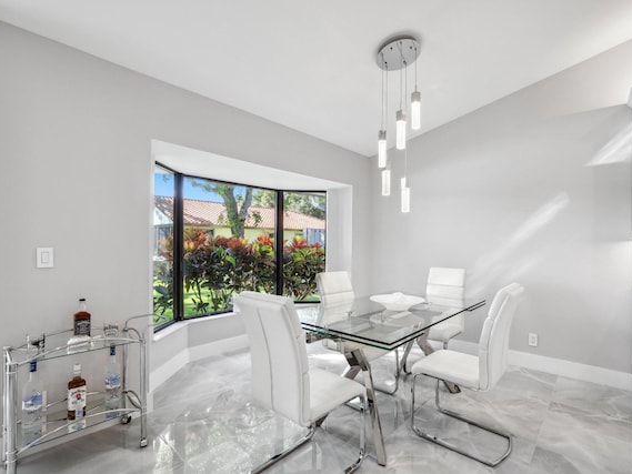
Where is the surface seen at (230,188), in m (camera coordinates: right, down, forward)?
(-1.07, -0.62, 4.10)

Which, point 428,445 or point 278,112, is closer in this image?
point 428,445

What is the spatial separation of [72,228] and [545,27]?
12.3ft

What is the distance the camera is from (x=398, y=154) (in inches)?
168

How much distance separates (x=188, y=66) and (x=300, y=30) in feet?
2.86

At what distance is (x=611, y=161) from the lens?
9.40 ft

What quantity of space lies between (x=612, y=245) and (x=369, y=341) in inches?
105

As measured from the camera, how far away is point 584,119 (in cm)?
300

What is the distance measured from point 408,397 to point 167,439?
1.80 m

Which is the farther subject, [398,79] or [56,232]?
[398,79]

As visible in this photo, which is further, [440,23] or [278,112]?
[278,112]

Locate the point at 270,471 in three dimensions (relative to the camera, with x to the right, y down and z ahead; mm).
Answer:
(-252, 1308, 1814)

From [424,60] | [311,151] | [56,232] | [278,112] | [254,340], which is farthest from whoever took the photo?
[311,151]

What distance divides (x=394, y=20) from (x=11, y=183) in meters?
2.60

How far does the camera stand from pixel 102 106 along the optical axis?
2.25 m

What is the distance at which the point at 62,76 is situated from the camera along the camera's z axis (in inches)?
82.3

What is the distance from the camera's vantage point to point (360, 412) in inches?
94.4

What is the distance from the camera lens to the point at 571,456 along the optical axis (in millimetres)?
1895

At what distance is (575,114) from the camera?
3046 millimetres

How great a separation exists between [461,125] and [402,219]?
1305mm

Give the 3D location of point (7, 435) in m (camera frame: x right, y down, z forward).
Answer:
(-1.58, 1.02, 1.71)

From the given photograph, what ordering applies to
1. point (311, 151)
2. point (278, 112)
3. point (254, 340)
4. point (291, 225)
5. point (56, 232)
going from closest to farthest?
point (254, 340)
point (56, 232)
point (278, 112)
point (311, 151)
point (291, 225)

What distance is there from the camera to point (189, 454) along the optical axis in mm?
1976
